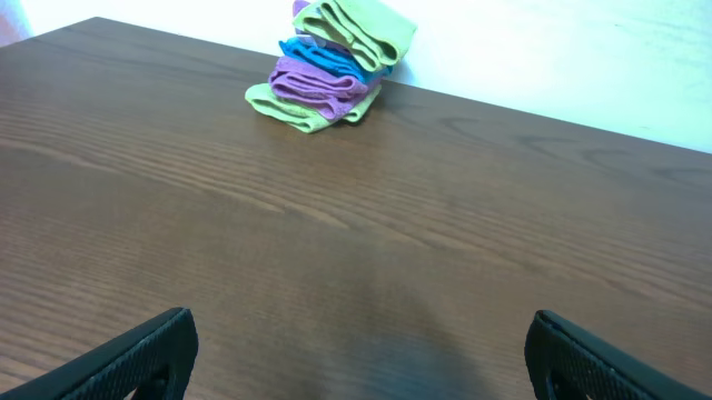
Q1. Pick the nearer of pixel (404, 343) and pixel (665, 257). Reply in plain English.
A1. Going with pixel (404, 343).

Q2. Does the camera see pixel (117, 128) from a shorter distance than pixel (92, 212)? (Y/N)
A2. N

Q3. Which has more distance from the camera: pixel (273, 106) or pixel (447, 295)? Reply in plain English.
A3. Pixel (273, 106) is farther.

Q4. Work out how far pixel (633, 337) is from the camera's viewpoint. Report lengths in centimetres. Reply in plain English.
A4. 28.6 cm or so.

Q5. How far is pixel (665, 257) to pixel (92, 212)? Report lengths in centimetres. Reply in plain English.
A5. Approximately 54.3 cm.

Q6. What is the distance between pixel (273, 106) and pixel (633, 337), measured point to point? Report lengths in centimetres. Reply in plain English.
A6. About 42.8 cm.

